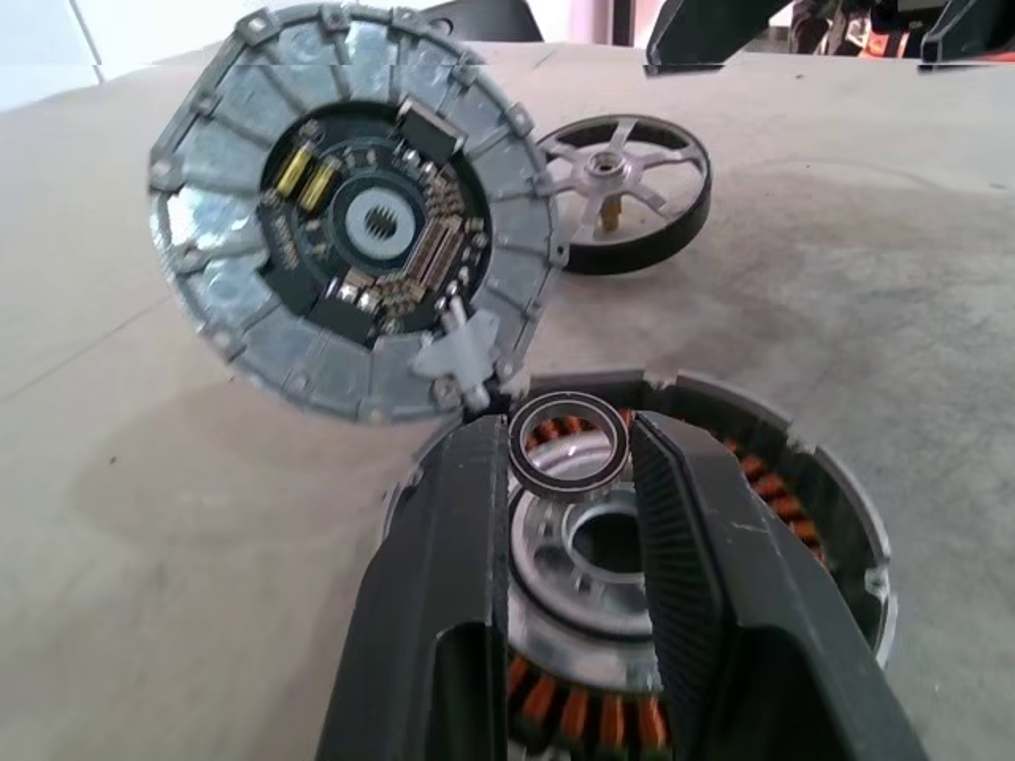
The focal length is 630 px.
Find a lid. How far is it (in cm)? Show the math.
Pixel: (357, 237)
Edge pixels: (188, 97), (532, 330)
Apparent span = sqrt((532 - 188)^2 + (330 - 97)^2) = 415 px
Physical span ≈ 8.5 cm
Distance = focal length * physical span / apparent span = 630 * 8.5 / 415 = 12.9 cm
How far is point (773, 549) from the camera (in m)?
0.066
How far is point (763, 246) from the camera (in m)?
0.253
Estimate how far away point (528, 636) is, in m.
0.108
